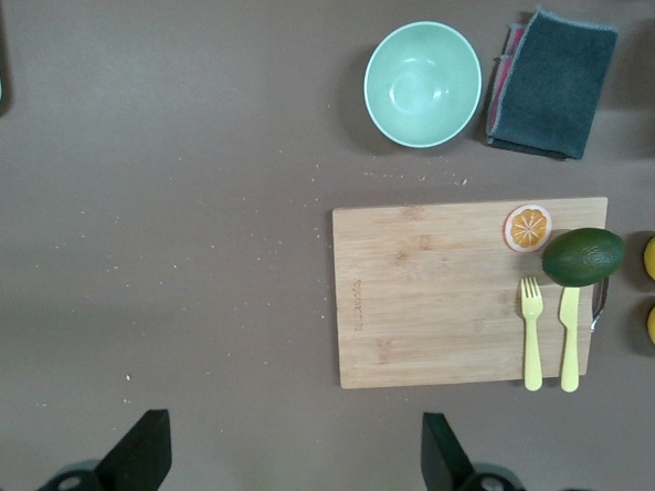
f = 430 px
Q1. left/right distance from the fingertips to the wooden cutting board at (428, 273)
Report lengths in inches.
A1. 5.3 inches to the right

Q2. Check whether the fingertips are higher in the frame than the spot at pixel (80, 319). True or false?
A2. false

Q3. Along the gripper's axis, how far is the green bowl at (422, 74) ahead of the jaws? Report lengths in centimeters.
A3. 32.7 centimeters

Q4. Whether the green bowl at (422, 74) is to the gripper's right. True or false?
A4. true

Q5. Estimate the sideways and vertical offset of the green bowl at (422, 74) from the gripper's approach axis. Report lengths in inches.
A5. 4.6 inches to the right / 9.2 inches up

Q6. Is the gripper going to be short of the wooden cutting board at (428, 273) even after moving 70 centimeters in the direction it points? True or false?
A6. false

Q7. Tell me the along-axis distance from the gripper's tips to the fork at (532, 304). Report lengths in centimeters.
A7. 35.6 centimeters

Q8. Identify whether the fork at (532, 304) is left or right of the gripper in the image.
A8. right

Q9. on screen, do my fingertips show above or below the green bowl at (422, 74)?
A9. below

